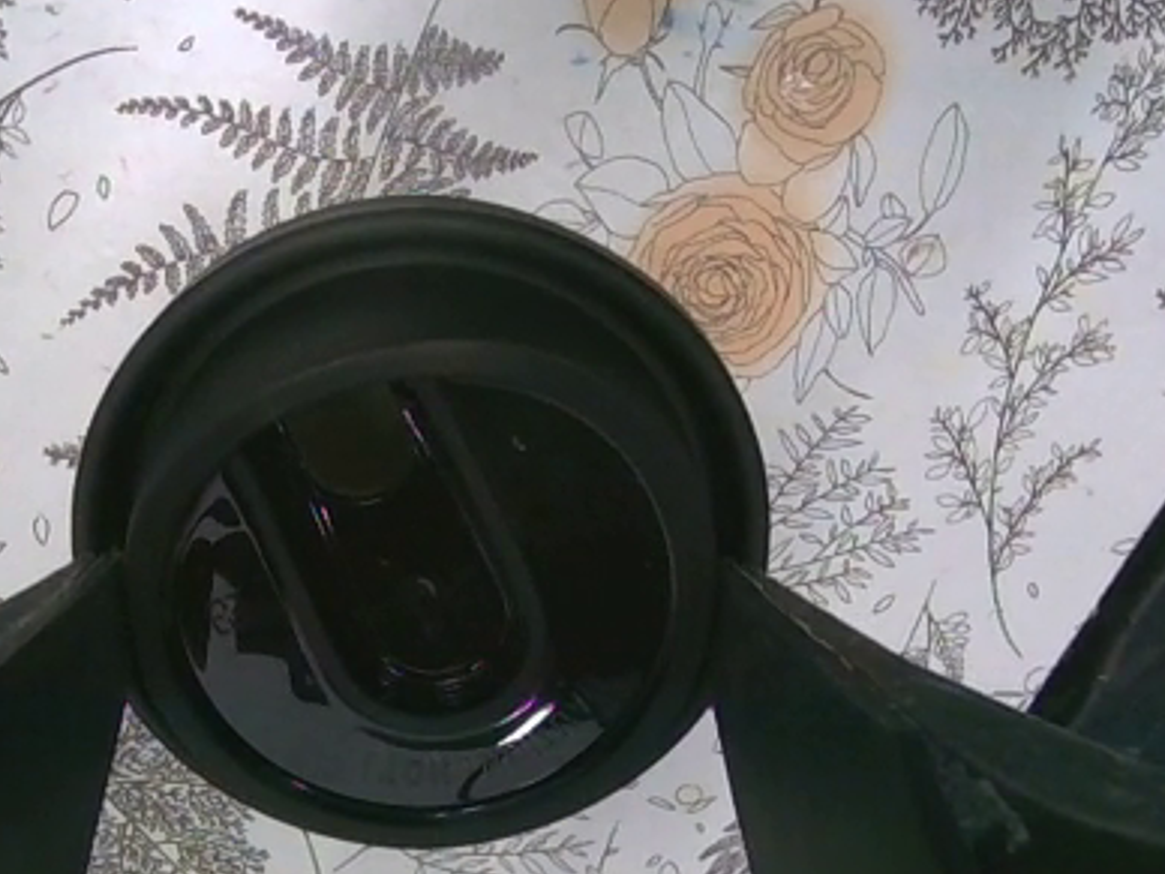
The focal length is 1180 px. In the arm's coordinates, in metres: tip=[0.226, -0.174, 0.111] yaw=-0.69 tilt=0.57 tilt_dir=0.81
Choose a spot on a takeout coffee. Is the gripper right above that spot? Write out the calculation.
Takeout coffee: at (424, 512)
Spot straight below the gripper: (419, 588)
Offset right in the image: about 0.001 m
Offset up in the image: about 0.013 m
Image right, in the arm's axes = (cos(yaw), sin(yaw)) = (cos(-0.69), sin(-0.69)) = (0.771, -0.637)
Image up, in the arm's axes = (-sin(yaw), cos(yaw)) = (0.637, 0.771)
Move = offset right * image right + offset up * image up = 0.001 * (0.771, -0.637) + 0.013 * (0.637, 0.771) = (0.009, 0.009) m
Goal = tip + move = (0.226, -0.174) + (0.009, 0.009) = (0.235, -0.165) m
Length of the move = sqrt(0.009^2 + 0.009^2) = 0.013 m
Lined up (within 0.02 m)? 0.013 < 0.02, so yes
